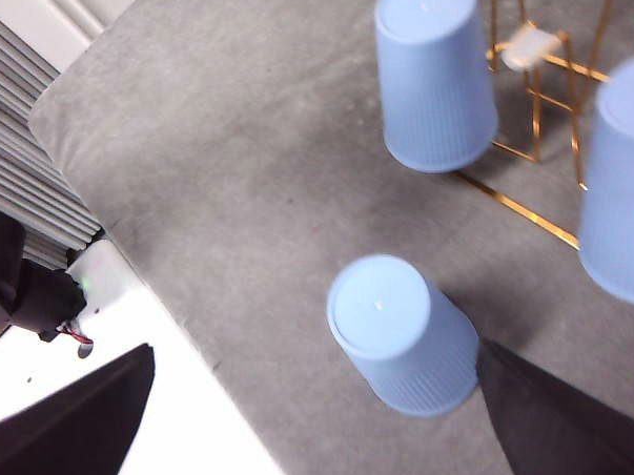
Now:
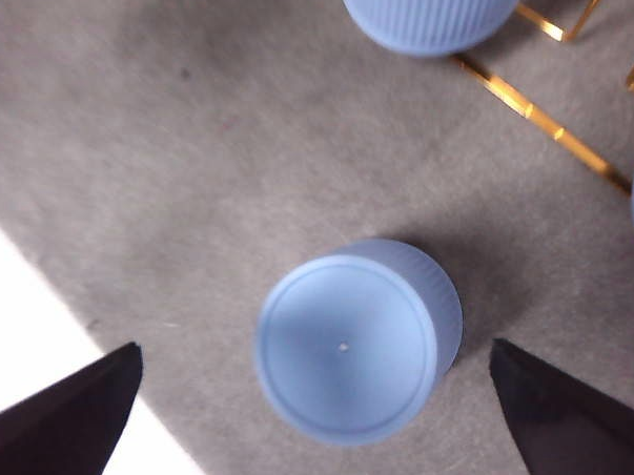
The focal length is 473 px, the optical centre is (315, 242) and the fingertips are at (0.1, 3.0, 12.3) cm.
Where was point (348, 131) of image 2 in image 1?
[395, 227]
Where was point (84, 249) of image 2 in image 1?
[217, 314]
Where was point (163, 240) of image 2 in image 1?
[270, 304]
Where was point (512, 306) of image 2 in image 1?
[517, 338]
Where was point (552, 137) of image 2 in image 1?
[534, 222]
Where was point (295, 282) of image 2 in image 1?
[349, 275]
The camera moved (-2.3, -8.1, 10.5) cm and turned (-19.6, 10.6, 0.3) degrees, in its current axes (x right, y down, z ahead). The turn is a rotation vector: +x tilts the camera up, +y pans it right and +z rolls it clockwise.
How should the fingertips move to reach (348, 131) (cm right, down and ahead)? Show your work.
Same point in image 1: (395, 227)
Lens distortion: small
Corrected for the turn = (395, 227) rotated by (19.6, -10.6, -0.3) degrees = (308, 57)
Shift in y = 57 − 131 = -74 px
Pixels from centre = 57 − 242 = -185 px
Depth = (focal length × move down − pixels from centre × move ahead) / shift = (473 × (-8.1) − (-185) × 10.5) / (-74) = (-3831.3 − (-1942.5)) / (-74) = -1888.8 / (-74) = 25.5 cm
Right of the camera = (x − centre x) × depth / focal length = (348 − 315) × 25.5 / 473 = 1.8 cm
Down from the camera = (y − centre y) × depth / focal length = (131 − 242) × 25.5 / 473 = -6.0 cm
From the fingertips = (right, down, depth) − fingertips = (1.8, -6.0, 25.5) − (0.1, 3.0, 12.3) = (1.7, -9.0, 13.2) cm
Between the fingers? no
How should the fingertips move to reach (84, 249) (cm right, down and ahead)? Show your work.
Same point in image 1: (217, 314)
Lens distortion: small
Corrected for the turn = (217, 314) rotated by (19.6, -10.6, -0.3) degrees = (119, 150)
Shift in y = 150 − 249 = -99 px
Pixels from centre = 150 − 242 = -92 px
Depth = (focal length × move down − pixels from centre × move ahead) / shift = (473 × (-8.1) − (-92) × 10.5) / (-99) = (-3831.3 − (-966)) / (-99) = -2865.3 / (-99) = 28.9 cm
Right of the camera = (x − centre x) × depth / focal length = (84 − 315) × 28.9 / 473 = -14.1 cm
Down from the camera = (y − centre y) × depth / focal length = (249 − 242) × 28.9 / 473 = 0.4 cm
From the fingertips = (right, down, depth) − fingertips = (-14.1, 0.4, 28.9) − (0.1, 3.0, 12.3) = (-14.2, -2.6, 16.6) cm
Between the fingers? no
